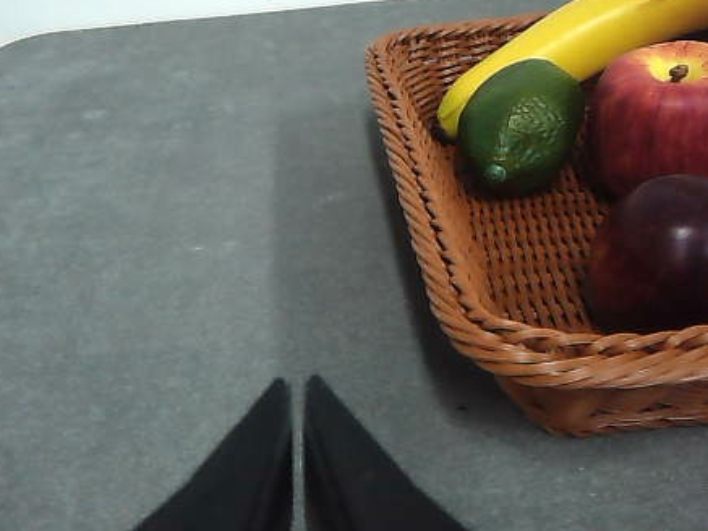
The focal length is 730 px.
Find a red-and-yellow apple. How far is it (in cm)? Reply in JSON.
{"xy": [673, 104], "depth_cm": 30.8}
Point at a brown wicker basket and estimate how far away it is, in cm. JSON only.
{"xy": [501, 261], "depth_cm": 32.8}
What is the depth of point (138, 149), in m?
0.48
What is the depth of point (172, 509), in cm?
8.3
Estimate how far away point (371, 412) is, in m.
0.27
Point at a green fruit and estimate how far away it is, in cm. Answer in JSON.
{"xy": [522, 117], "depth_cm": 34.0}
